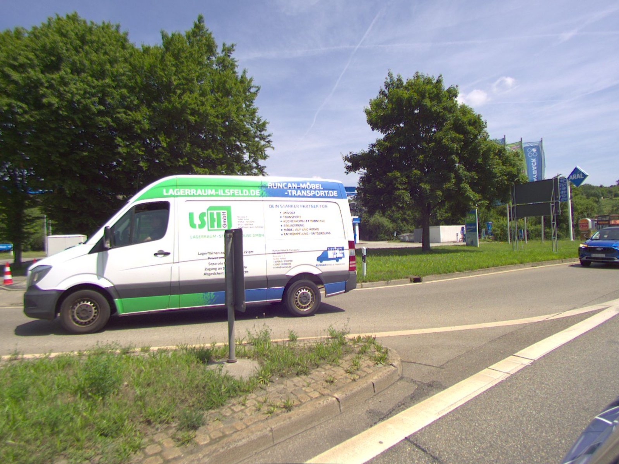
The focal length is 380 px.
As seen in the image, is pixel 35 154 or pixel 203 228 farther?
pixel 35 154

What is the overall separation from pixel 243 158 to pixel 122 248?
16.8 metres

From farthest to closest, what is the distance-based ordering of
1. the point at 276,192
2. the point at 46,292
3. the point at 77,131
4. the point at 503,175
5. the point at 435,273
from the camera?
the point at 503,175
the point at 77,131
the point at 435,273
the point at 276,192
the point at 46,292

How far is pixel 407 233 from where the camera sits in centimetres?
6426

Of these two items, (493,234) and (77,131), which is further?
(493,234)

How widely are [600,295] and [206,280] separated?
9.05m

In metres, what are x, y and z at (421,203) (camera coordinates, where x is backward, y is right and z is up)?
(-26.40, 7.62, 1.87)

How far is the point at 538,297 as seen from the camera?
362 inches

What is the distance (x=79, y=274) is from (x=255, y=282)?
281 centimetres

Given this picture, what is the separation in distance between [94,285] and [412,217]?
65.6m

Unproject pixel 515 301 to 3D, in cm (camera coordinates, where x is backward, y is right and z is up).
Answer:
(-874, 461, -149)

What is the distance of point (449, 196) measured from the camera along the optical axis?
88.8 feet

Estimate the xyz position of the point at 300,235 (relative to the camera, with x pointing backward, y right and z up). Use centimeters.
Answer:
(-728, -18, -6)

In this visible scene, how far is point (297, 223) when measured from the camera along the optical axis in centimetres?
730

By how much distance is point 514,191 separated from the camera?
80.4 feet

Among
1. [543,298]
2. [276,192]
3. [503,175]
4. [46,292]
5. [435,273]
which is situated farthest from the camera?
[503,175]

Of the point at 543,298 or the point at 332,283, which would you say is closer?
the point at 332,283

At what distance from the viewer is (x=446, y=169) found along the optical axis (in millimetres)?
23113

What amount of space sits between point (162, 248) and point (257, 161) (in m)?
16.2

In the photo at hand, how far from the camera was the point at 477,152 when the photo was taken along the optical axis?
2450cm

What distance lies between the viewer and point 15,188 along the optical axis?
17826mm

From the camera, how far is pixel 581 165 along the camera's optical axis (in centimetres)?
3831

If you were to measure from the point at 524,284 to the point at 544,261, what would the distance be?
7.30 m
